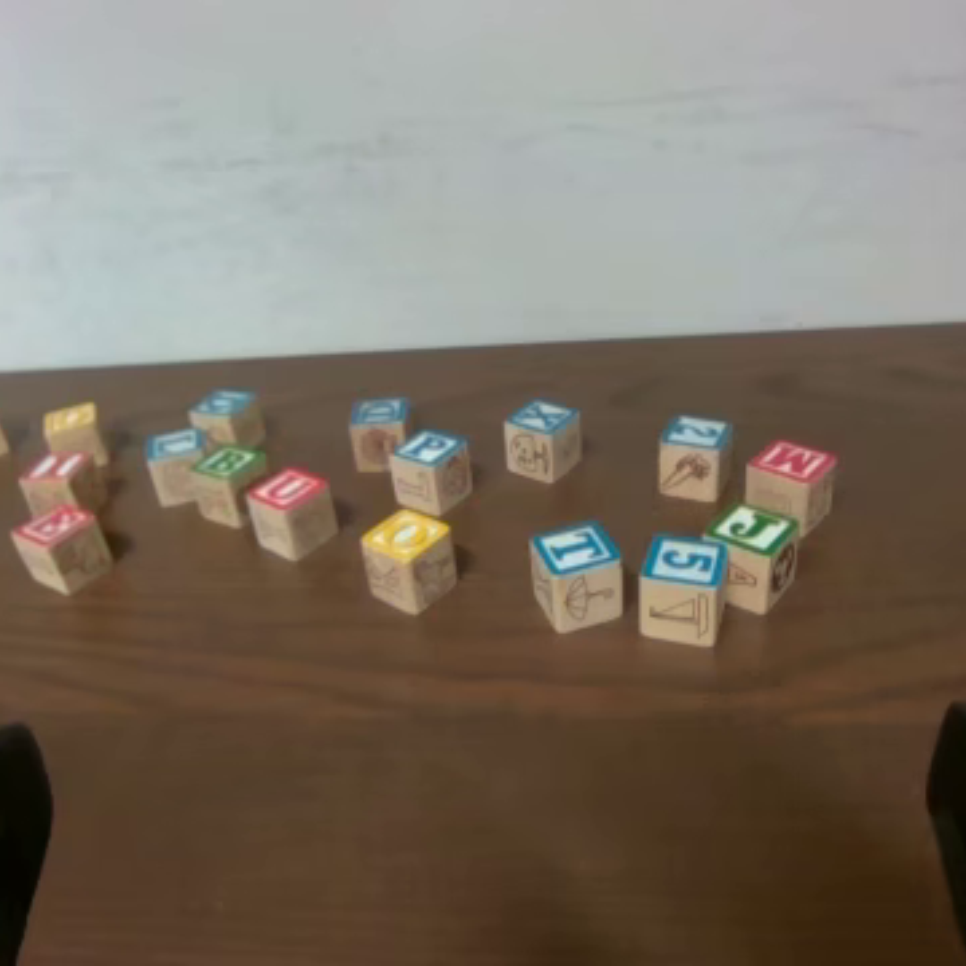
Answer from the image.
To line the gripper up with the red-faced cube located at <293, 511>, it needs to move 8.6 centimetres left.
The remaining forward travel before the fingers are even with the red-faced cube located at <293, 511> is 29.5 centimetres.
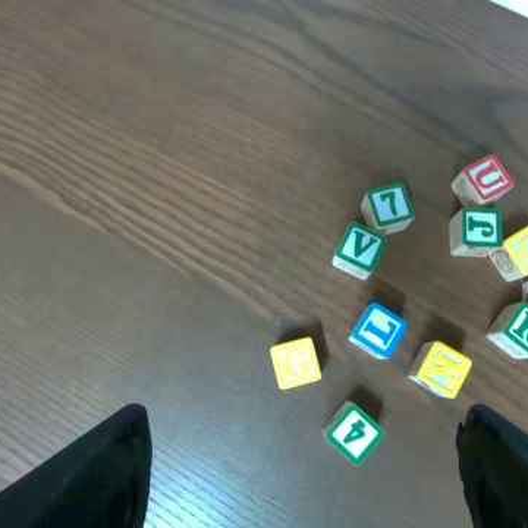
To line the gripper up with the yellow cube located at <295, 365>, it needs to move 0.4 centimetres left.
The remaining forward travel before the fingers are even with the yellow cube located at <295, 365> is 19.5 centimetres.
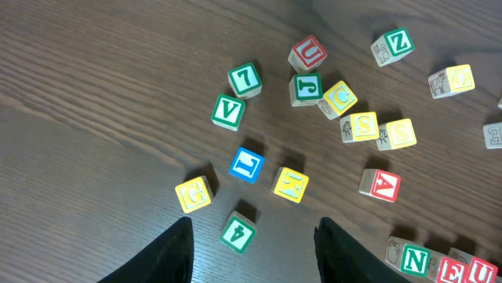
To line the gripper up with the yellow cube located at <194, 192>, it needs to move 6.1 centimetres left.
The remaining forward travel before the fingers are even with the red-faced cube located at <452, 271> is 11.2 centimetres.
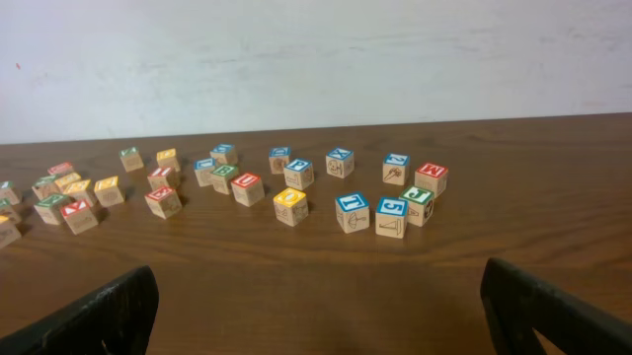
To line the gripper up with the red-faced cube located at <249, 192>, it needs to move 8.4 centimetres left.
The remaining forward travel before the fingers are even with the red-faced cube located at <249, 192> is 29.6 centimetres.
